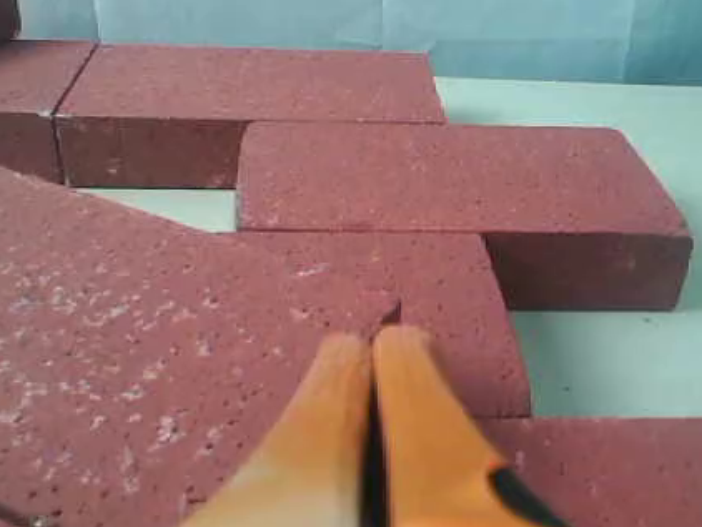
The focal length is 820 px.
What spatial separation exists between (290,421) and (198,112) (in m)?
0.429

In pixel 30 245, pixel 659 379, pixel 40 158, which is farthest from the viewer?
pixel 40 158

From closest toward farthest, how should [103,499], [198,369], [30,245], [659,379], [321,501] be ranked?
[321,501]
[103,499]
[198,369]
[30,245]
[659,379]

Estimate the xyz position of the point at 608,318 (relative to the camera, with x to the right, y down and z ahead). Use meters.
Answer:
(0.137, 0.029, 0.438)

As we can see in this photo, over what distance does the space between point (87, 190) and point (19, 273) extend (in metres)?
0.247

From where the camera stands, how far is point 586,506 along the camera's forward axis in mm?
282

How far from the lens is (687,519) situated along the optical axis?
281 mm

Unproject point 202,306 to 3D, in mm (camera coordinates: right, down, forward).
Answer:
(-48, 14, 271)

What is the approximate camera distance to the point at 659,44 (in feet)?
2.284

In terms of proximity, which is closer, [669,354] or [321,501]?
[321,501]

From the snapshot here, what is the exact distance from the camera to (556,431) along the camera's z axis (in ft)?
1.005

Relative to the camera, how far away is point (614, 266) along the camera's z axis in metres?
0.424

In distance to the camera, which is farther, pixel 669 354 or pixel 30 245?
pixel 669 354

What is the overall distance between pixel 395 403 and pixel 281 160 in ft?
1.211

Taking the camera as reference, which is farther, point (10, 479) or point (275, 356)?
point (275, 356)

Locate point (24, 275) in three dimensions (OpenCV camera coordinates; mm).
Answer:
(-108, 3, 278)

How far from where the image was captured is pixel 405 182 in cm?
44.0

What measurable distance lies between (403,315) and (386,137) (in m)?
0.161

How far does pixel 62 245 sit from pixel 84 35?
1.514 feet

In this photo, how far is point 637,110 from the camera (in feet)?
2.111

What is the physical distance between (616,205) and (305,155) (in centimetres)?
17.2

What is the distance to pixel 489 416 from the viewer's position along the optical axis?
1.020 ft

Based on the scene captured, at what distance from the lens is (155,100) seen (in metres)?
0.506
